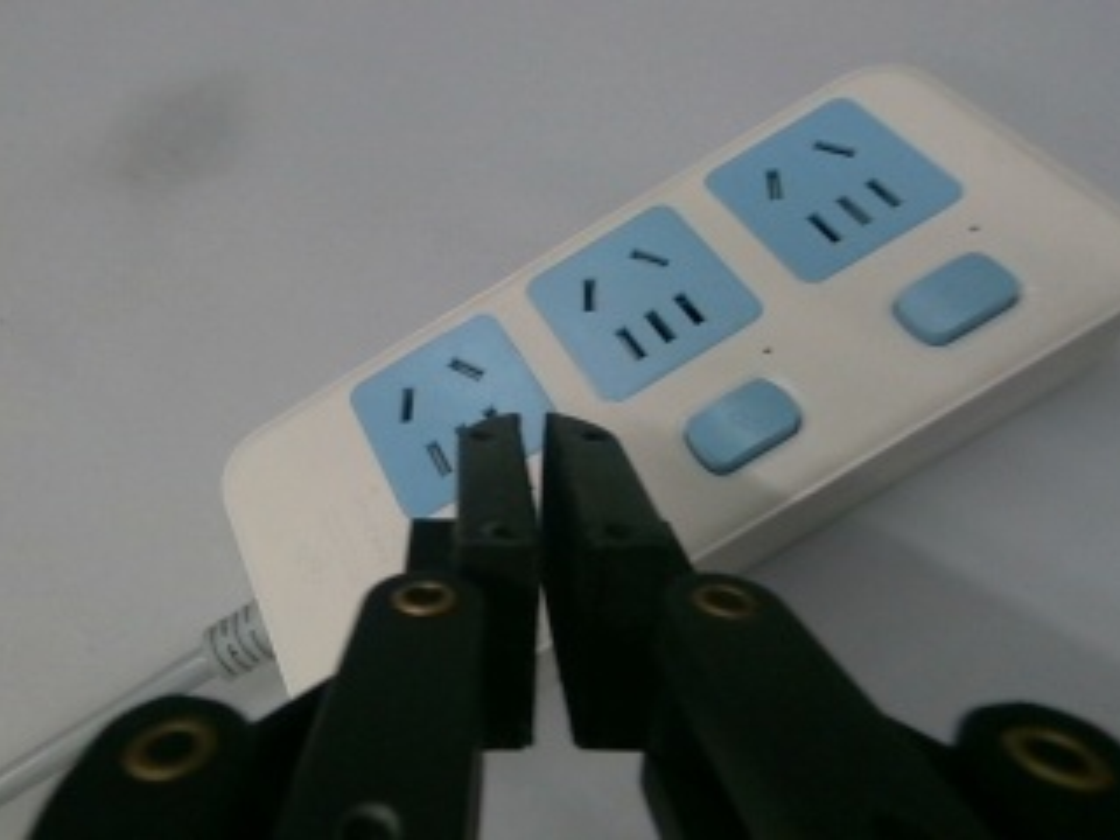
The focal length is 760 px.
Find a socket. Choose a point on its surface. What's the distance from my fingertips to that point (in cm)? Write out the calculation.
Where the fingertips would meet: at (514, 464), depth ≈ 11.2 cm
Socket: at (642, 299), depth ≈ 14.6 cm
Forward = object depth − fingertip depth = 14.6 − 11.2 = 3.4 cm
Right of the fingertips ≈ 2.7 cm
Down from the fingertips ≈ -3.0 cm
Total distance = √(forward² + right² + down²) = √(3.4² + 2.7² + (-3.0)²) = 5.3 cm
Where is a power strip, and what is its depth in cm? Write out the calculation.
Pixel: (873, 274)
Opposite edges: (585, 233), (774, 552)
Size in pixels = √((774 − 585)² + (552 − 233)²) = 371 px
True size ≈ 7.2 cm
Depth = focal length × true size ÷ size in pixels = 760 × 7.2 ÷ 371 = 14.7 cm
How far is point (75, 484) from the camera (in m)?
0.207
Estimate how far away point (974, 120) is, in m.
0.141
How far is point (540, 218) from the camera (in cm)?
19.8
